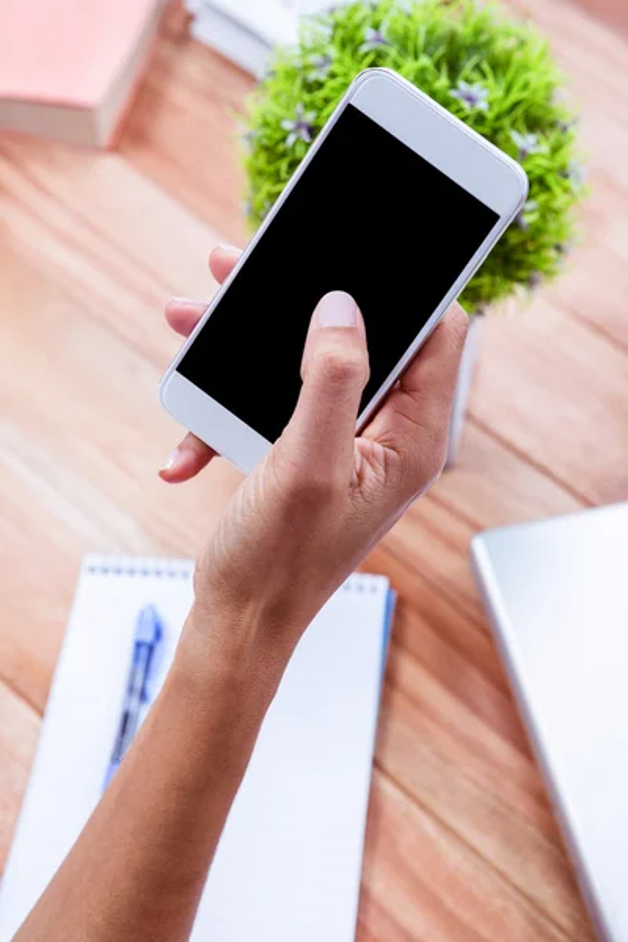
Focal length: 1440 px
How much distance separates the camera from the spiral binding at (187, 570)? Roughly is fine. 92 cm
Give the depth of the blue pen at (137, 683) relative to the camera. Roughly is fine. 88 cm
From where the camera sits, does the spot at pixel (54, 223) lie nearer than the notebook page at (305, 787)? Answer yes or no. no
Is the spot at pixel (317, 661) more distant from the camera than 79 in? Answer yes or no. no
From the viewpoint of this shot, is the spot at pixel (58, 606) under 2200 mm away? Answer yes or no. yes
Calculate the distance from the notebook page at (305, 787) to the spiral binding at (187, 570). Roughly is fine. 16 cm
